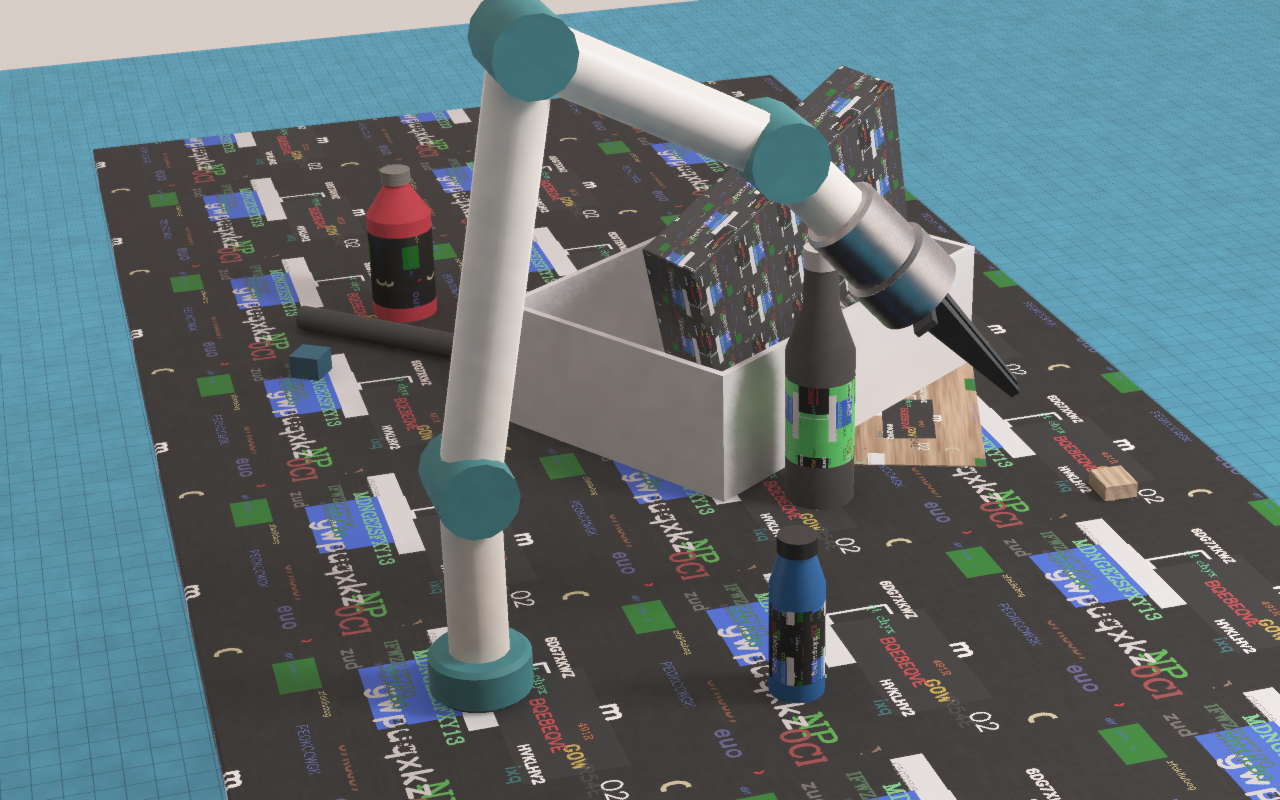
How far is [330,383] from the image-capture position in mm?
2208

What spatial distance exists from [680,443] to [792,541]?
1.180ft

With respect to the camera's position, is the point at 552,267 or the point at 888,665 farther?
the point at 552,267

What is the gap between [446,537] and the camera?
1.631 metres

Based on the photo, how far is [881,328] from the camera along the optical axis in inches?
81.85

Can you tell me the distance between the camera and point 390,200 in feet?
7.544

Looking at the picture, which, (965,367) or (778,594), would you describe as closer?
(778,594)

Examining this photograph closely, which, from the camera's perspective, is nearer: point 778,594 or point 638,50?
point 778,594

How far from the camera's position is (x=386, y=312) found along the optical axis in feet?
7.682

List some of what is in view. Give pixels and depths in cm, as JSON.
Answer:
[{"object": "block", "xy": [1113, 483], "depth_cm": 194.4}]

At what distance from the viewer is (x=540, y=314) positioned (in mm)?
2041

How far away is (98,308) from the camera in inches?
182.63

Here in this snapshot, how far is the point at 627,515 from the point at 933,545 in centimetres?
26.4

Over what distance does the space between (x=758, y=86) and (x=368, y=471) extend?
1195 mm

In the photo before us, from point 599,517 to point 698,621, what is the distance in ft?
0.640

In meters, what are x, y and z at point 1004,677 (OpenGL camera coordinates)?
(0.274, -0.208, -1.697)

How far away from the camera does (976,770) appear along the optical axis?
158.8 centimetres

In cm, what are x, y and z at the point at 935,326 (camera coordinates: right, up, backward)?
(22.1, 5.5, -169.3)
